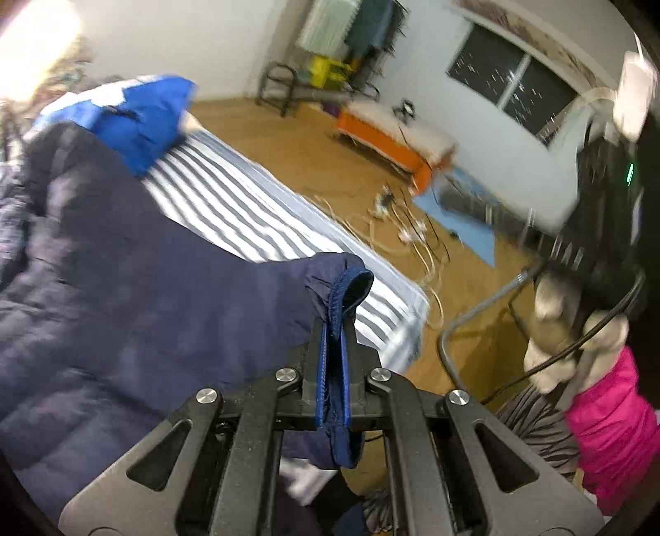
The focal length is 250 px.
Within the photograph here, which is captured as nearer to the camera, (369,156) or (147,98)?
(147,98)

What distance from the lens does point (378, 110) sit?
63.13 inches

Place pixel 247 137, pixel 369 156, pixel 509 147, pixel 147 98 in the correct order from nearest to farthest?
pixel 147 98 < pixel 247 137 < pixel 369 156 < pixel 509 147

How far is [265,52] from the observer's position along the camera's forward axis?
1534mm

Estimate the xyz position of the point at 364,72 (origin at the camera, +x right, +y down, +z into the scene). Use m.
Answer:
(0.377, -2.009, 2.148)

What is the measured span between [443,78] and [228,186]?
9.713 feet

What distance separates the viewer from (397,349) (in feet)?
0.98

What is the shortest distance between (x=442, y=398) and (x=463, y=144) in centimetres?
314.1

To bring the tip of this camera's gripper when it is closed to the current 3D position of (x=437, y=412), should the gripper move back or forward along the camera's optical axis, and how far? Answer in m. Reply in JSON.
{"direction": "back", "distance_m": 0.069}

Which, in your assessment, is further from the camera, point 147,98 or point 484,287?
point 484,287

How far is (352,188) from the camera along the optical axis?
1338 mm

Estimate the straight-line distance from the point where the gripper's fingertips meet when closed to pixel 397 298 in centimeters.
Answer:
24.0

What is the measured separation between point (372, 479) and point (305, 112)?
2268mm

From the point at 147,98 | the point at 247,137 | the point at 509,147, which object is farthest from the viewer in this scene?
the point at 509,147

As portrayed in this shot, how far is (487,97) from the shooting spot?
6.499 ft

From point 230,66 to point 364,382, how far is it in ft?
7.12

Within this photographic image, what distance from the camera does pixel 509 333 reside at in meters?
1.04

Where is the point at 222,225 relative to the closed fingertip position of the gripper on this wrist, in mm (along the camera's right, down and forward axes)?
(-150, -86, 208)

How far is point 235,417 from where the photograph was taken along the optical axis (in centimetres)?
6.0

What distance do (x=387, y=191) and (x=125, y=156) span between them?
53.67 inches

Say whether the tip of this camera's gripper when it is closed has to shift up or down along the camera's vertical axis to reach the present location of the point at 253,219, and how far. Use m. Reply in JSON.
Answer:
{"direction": "up", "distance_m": 0.097}

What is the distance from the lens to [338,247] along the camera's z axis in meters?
0.38

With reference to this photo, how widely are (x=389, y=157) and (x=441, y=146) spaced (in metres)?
0.43

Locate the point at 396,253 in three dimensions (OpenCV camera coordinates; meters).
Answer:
(0.300, -0.038, 1.099)

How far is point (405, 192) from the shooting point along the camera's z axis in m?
1.55

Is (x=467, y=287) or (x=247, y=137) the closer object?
(x=467, y=287)

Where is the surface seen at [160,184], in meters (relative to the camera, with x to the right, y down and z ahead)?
(-0.278, -0.128, 0.344)
